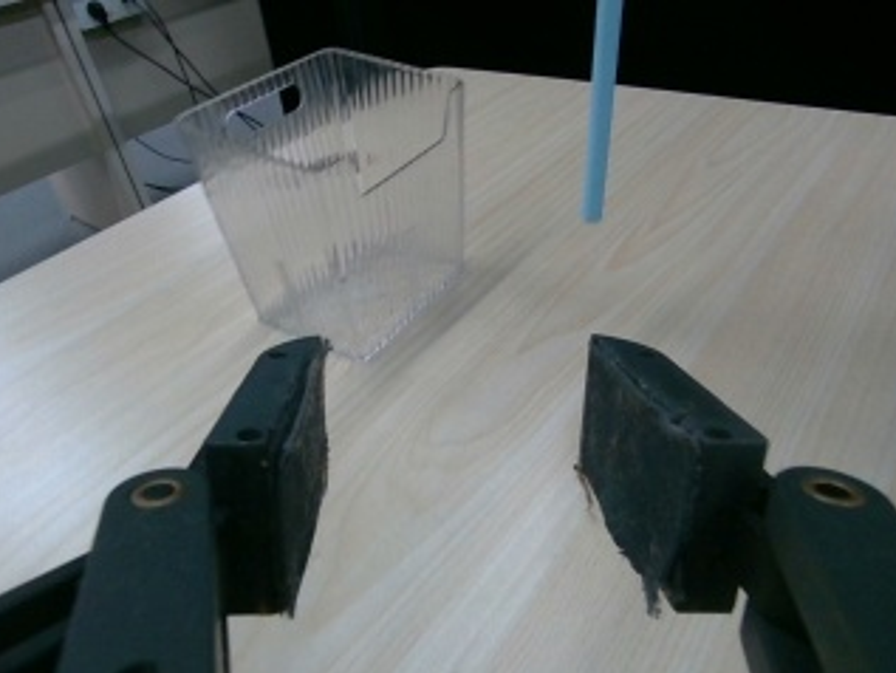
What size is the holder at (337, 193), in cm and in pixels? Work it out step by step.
True size ≈ 14.8 cm
Edge pixels: (299, 59), (411, 319)
Size in the image = √((411 − 299)² + (319 − 59)²) = 283 px
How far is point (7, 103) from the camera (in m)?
1.248
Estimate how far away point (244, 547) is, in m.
0.074
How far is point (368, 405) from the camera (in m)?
0.286
